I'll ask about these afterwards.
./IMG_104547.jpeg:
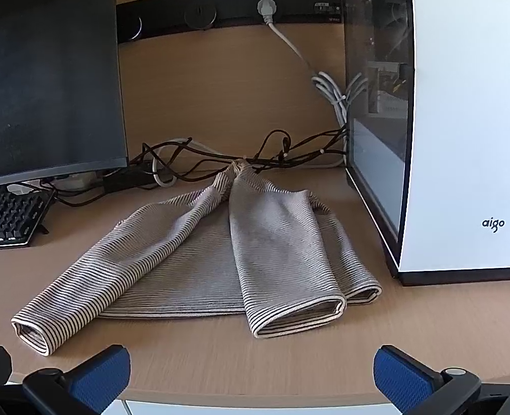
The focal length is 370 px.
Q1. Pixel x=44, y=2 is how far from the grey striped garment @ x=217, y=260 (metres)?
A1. 0.502

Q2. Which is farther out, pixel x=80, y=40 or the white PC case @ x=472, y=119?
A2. pixel x=80, y=40

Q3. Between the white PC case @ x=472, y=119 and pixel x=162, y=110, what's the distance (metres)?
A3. 0.575

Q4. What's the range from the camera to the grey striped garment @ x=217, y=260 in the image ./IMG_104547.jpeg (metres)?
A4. 0.425

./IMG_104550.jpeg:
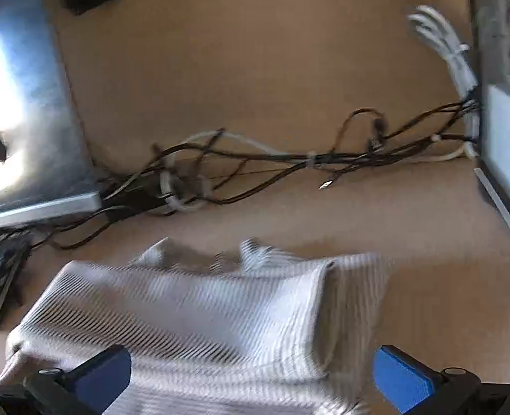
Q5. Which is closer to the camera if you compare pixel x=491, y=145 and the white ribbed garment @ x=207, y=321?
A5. white ribbed garment @ x=207, y=321

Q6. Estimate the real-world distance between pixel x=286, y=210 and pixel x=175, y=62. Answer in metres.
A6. 0.233

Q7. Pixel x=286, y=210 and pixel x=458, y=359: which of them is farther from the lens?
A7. pixel x=286, y=210

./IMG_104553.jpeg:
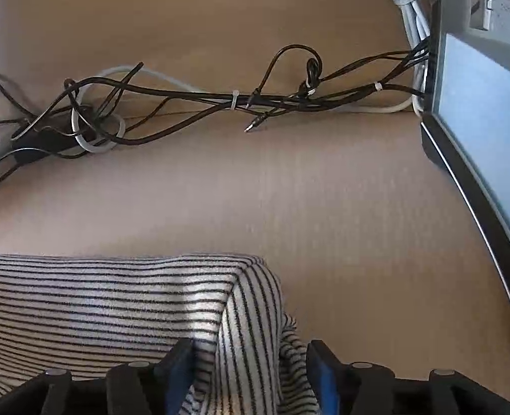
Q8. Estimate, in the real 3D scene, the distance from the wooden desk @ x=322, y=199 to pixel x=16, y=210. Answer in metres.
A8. 0.286

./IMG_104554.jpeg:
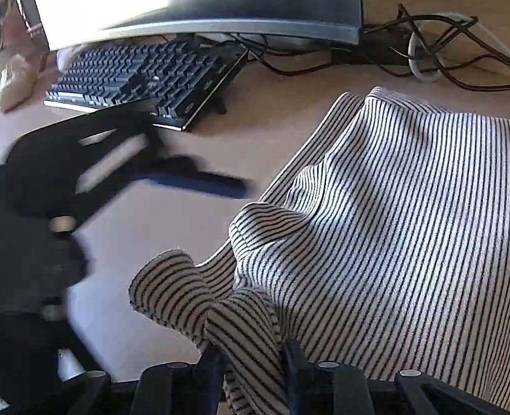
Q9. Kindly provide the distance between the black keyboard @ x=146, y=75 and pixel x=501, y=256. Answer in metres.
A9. 0.444

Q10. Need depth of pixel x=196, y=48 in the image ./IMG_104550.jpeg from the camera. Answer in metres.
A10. 0.426

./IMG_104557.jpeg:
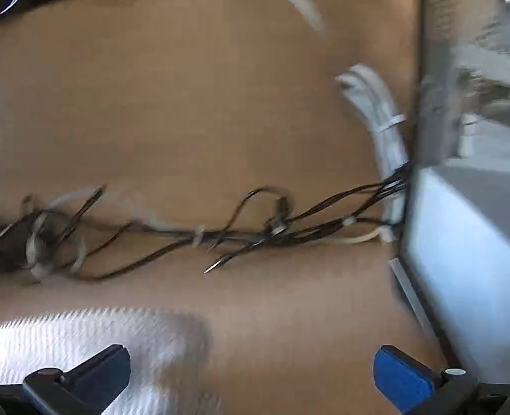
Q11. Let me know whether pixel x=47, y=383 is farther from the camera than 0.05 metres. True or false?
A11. True.

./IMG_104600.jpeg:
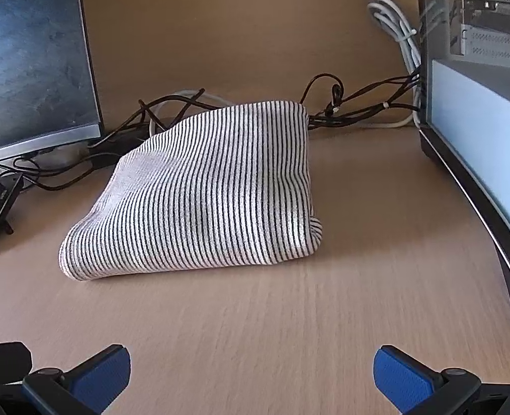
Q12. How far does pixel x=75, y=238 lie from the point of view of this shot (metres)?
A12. 0.270

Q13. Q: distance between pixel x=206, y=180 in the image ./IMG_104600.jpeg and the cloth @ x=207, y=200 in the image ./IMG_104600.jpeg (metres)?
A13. 0.016

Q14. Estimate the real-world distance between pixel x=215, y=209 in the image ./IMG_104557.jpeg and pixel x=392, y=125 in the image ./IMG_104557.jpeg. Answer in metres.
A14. 0.199

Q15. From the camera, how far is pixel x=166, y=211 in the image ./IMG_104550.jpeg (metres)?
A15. 0.460

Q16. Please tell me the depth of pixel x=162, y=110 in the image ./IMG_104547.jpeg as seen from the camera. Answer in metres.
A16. 0.710

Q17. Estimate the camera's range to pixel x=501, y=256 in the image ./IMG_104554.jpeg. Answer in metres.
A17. 0.171

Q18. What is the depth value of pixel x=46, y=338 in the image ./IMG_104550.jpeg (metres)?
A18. 0.230

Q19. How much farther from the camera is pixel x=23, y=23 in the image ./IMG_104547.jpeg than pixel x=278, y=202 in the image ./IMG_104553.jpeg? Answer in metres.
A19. 0.201

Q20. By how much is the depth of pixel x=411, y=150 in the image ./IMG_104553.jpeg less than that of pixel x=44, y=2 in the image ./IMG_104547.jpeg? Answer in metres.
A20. 0.135

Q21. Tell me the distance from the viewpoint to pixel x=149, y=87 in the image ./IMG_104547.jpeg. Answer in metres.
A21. 0.695

